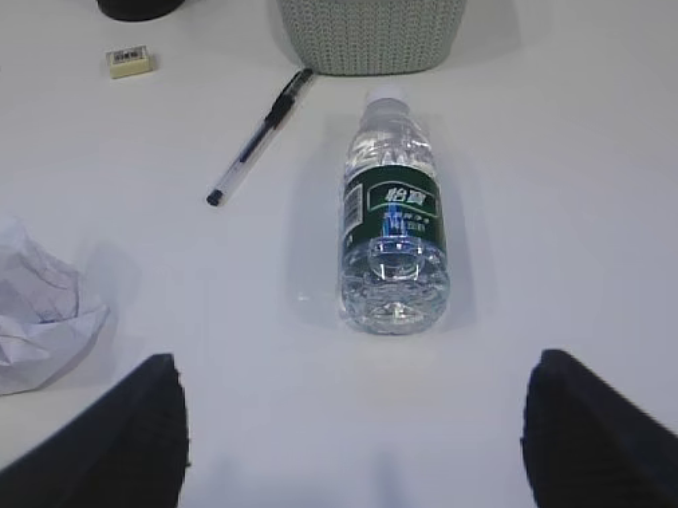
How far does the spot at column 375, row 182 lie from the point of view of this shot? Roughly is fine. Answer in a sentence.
Along the camera's viewing axis, the spot at column 375, row 182 is 376 millimetres out.
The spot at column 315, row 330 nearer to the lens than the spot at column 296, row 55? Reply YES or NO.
YES.
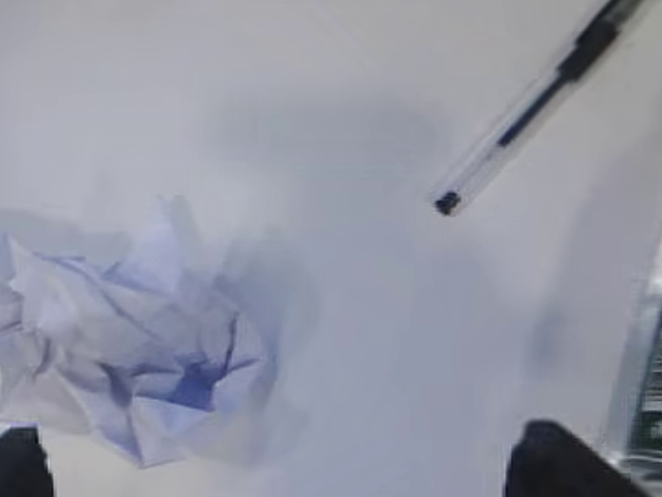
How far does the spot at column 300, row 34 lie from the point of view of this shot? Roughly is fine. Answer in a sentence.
Along the camera's viewing axis, the spot at column 300, row 34 is 427 millimetres out.
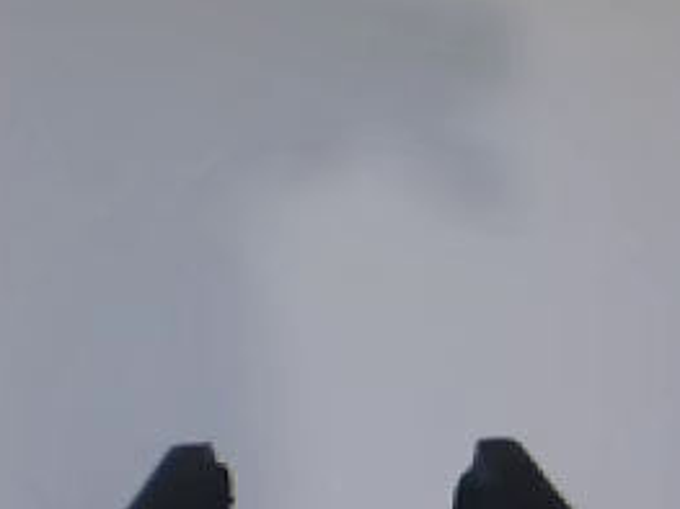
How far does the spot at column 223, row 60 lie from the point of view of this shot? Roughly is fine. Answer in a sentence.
Along the camera's viewing axis, the spot at column 223, row 60 is 328 millimetres out.
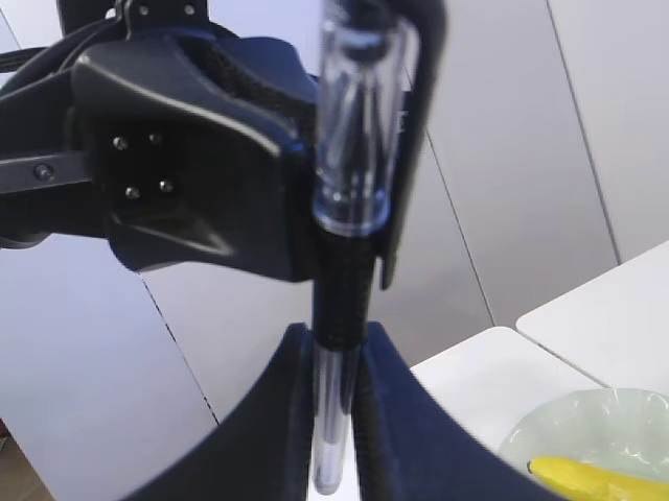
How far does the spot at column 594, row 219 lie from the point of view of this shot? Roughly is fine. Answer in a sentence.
Along the camera's viewing axis, the spot at column 594, row 219 is 1484 millimetres out.
